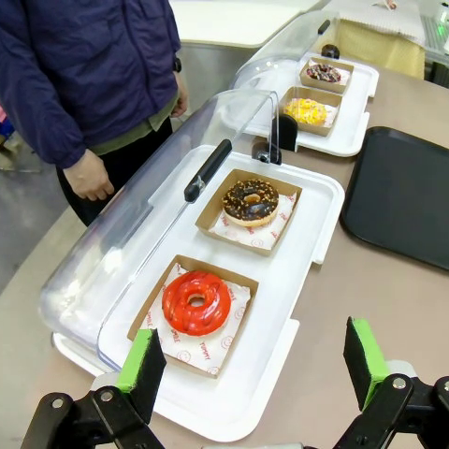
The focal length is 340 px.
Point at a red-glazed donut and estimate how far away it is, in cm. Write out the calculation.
Position in the image: (193, 320)
Endpoints: (163, 303), (230, 303)
Apparent span = 230 - 163 = 67 px
Physical span: about 8.9 cm
Depth = focal length * physical span / apparent span = 340 * 8.9 / 67 = 45.2 cm
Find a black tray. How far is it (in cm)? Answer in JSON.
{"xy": [409, 205], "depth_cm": 56.6}
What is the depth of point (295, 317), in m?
0.452
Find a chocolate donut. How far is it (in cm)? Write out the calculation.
Position in the image: (251, 201)
Endpoints: (223, 202), (278, 202)
Apparent span = 278 - 223 = 55 px
Physical span: about 9.0 cm
Depth = focal length * physical span / apparent span = 340 * 9.0 / 55 = 55.6 cm
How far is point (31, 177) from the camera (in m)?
2.127
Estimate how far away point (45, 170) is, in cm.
215.2
